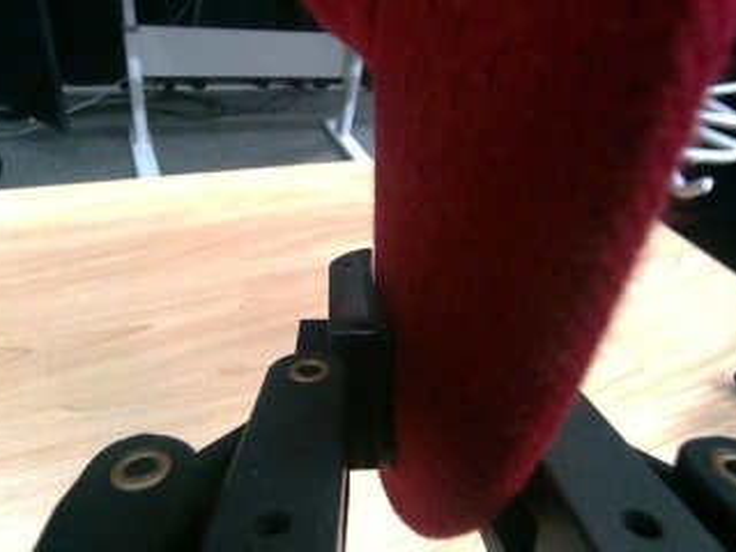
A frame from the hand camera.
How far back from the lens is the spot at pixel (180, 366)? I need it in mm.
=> 313
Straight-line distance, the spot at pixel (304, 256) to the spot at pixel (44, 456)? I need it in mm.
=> 234
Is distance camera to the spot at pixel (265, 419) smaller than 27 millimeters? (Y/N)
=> N
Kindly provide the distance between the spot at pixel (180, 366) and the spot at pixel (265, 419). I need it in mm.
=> 273
